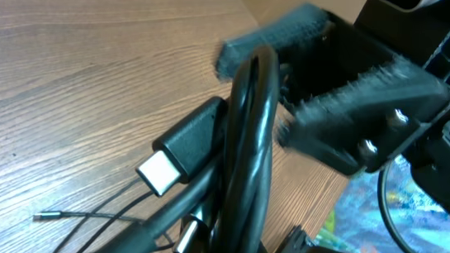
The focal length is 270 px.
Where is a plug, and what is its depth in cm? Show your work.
Pixel: (189, 143)
Opposite edges: (173, 126), (204, 165)
Span in pixels = √((204 − 173)² + (165 − 126)²) = 50 px
Actual span ≈ 1.7 cm
Distance from the camera = focal length × actual span ÷ span in pixels = 270 × 1.7 ÷ 50 = 9.2 cm
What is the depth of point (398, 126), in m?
0.13
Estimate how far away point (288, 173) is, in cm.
66.5
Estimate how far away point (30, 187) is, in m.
0.36
